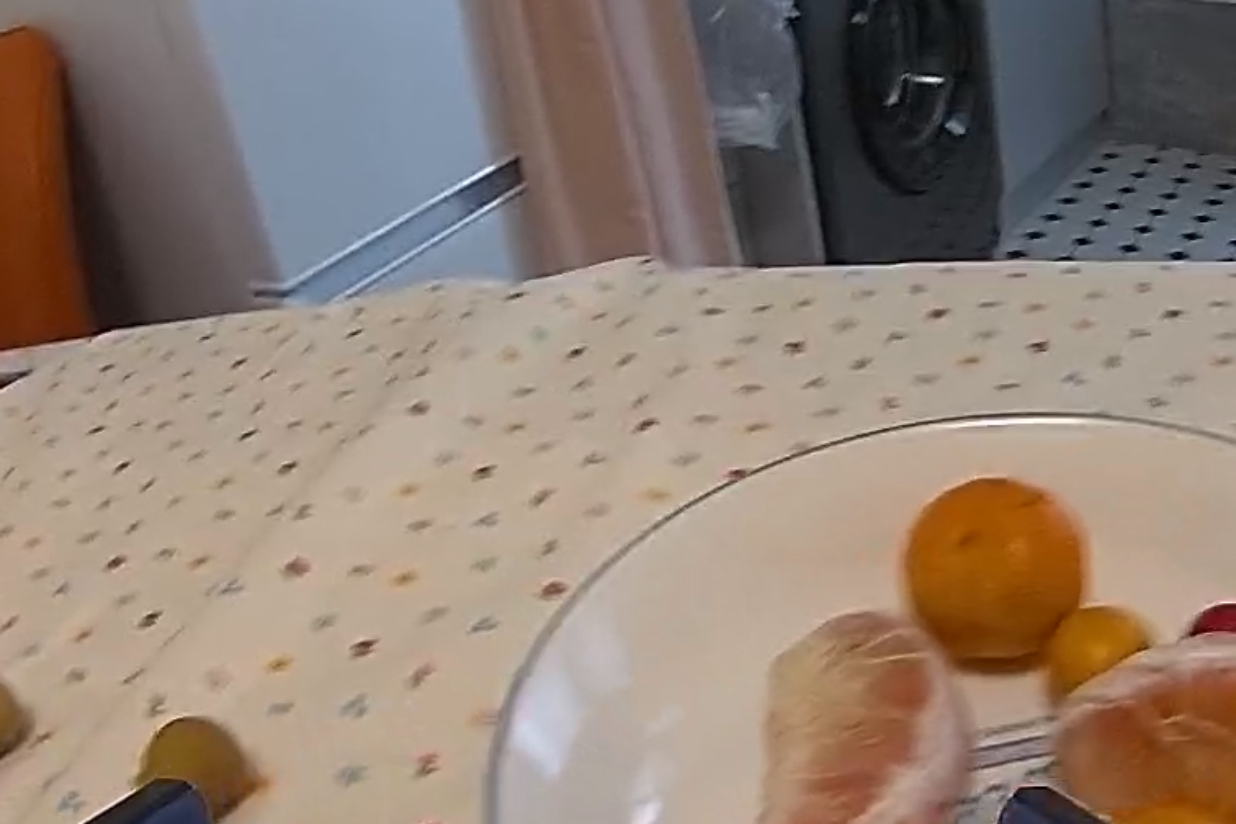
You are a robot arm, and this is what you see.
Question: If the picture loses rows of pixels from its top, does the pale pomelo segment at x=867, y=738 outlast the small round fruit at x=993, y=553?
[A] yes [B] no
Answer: [A] yes

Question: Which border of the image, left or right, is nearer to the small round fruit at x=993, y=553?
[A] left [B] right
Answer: [B] right

